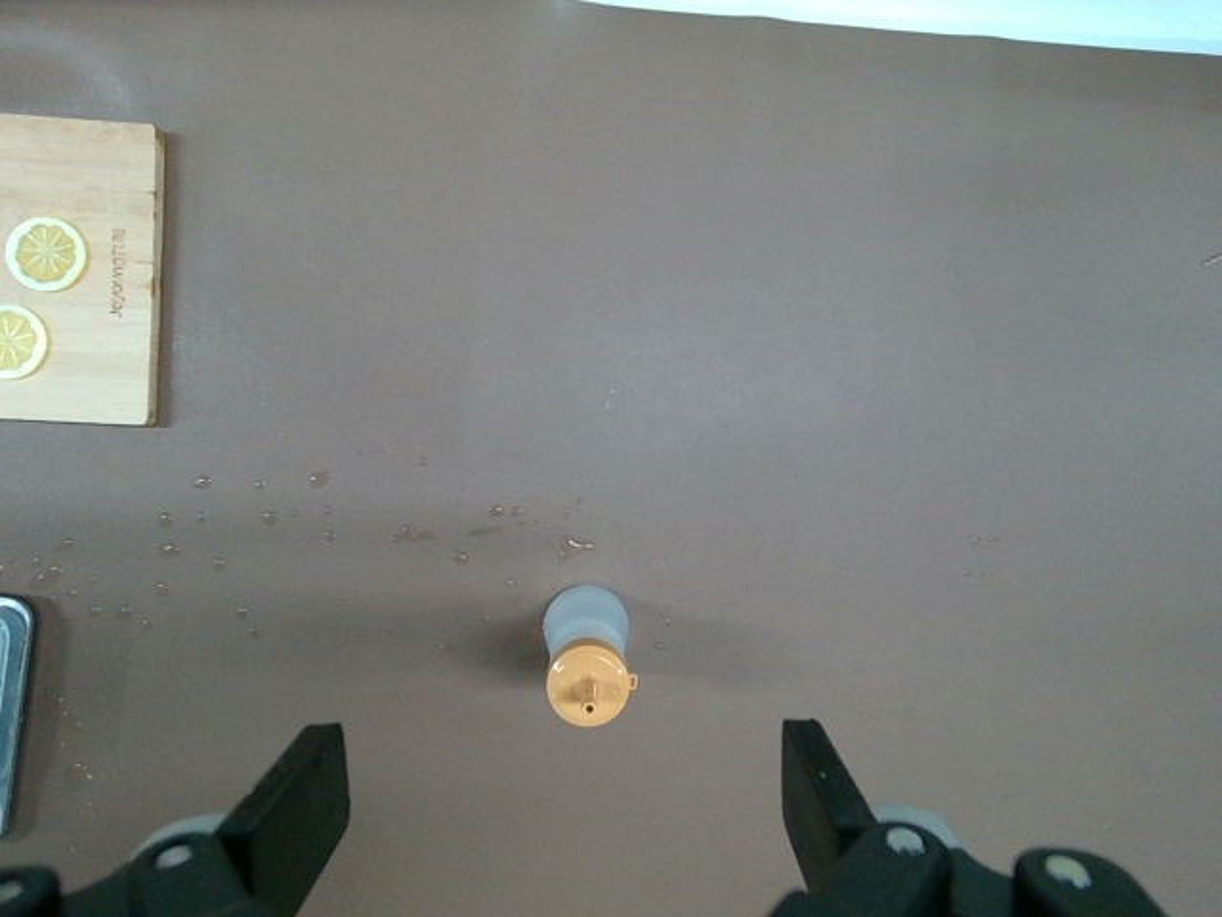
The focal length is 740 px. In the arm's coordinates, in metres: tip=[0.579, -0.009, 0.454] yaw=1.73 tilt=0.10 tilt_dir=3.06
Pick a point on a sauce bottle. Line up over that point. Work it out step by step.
Sauce bottle: pixel (587, 669)
Spot straight below the gripper: (585, 520)
Error right in the picture ≈ 0.002 m
Error up in the picture ≈ -0.078 m
Picture right, in the arm's axes = (cos(yaw), sin(yaw)) = (cos(1.73), sin(1.73)) = (-0.159, 0.987)
Picture up, in the arm's axes = (-sin(yaw), cos(yaw)) = (-0.987, -0.159)
Move = error right × picture right + error up × picture up = 0.002 × (-0.159, 0.987) + (-0.078) × (-0.987, -0.159) = (0.077, 0.014) m
Target = tip + move = (0.579, -0.009) + (0.077, 0.014) = (0.656, 0.005) m
Length of the move = √(0.077² + 0.014²) = 0.078 m
Lined up to begin with (within 0.02 m)? 0.078 ≥ 0.02, so no
